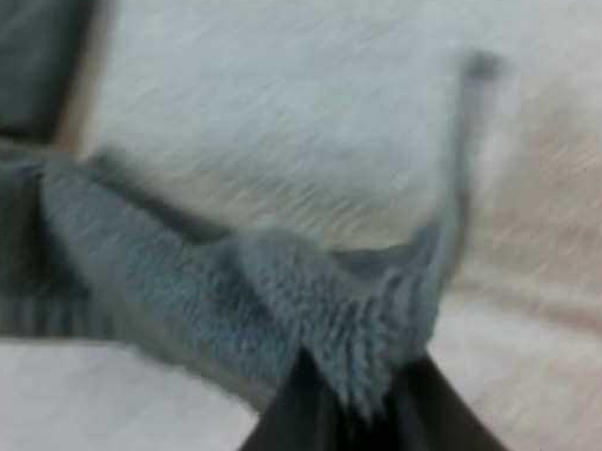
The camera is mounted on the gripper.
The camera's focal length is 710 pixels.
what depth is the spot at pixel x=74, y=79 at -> 52.2 centimeters.
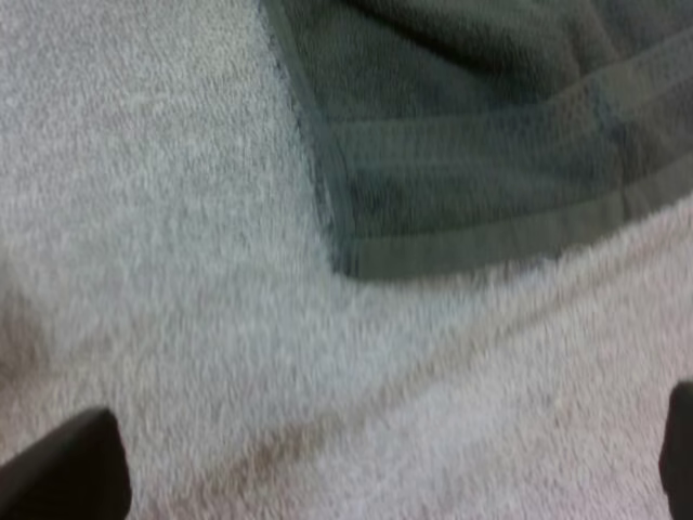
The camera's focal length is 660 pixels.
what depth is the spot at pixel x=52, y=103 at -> 23.0 centimeters.
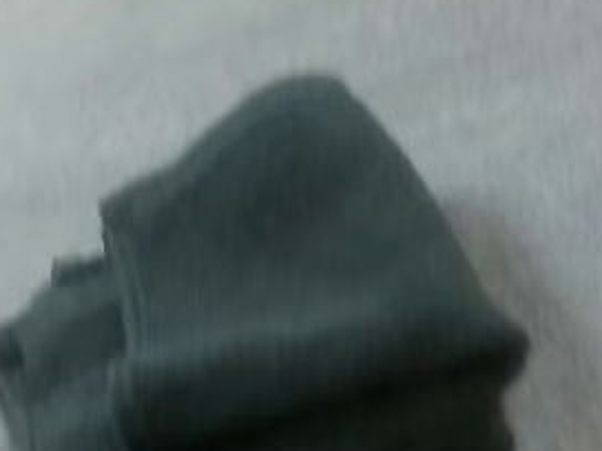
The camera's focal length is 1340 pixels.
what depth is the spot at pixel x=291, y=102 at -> 48.3 centimeters.
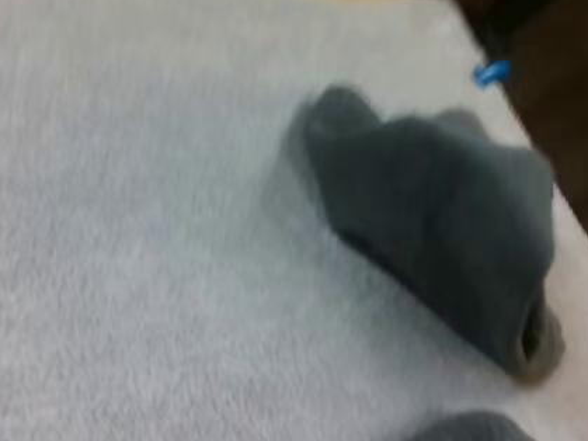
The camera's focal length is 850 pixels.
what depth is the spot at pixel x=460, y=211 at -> 39.7 centimeters.
